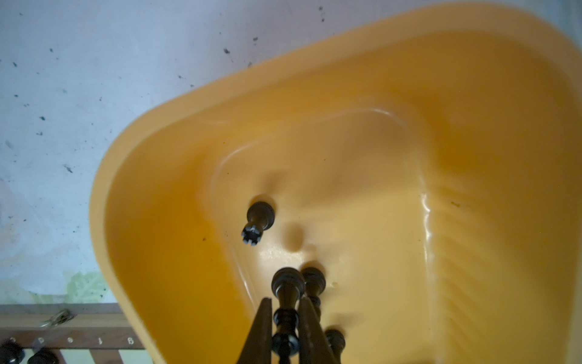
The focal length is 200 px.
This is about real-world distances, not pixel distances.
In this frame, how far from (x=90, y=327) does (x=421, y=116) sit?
26.7cm

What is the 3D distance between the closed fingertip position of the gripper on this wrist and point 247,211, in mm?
60

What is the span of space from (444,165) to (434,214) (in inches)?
1.19

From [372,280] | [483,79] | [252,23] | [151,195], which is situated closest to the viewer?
[483,79]

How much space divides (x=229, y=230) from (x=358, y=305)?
10.7 cm

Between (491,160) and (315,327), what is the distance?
9.2cm

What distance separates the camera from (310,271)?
140 mm

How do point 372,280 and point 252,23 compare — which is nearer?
point 252,23

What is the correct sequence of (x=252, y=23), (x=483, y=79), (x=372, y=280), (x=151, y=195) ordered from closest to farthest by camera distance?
(x=483, y=79) → (x=151, y=195) → (x=252, y=23) → (x=372, y=280)

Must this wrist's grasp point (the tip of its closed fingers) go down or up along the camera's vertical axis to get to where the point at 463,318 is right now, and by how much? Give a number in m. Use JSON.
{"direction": "down", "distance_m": 0.023}

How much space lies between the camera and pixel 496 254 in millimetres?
92

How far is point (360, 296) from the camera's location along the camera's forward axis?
14.8 centimetres

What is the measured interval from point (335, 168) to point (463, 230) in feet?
0.242

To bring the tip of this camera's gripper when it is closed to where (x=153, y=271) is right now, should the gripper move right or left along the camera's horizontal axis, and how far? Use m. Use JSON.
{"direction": "left", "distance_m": 0.057}

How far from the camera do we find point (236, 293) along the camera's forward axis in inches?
5.76

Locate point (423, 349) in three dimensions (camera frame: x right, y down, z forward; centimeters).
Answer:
(10.8, 11.5, 15.9)

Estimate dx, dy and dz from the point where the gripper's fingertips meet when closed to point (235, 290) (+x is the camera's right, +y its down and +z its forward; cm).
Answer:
(-3.4, 1.5, 5.2)

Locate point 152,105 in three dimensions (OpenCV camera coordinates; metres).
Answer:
(-0.080, -0.049, 0.122)

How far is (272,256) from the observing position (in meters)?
0.142

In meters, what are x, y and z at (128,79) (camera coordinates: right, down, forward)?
(-0.091, -0.062, 0.118)

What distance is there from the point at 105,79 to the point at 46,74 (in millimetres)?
36

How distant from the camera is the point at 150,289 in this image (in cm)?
8.8

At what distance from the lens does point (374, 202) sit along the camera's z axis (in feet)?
0.417

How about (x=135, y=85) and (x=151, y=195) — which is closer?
(x=151, y=195)

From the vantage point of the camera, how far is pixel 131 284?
8.1cm

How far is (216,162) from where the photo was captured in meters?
0.122

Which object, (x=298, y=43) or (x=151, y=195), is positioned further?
(x=298, y=43)
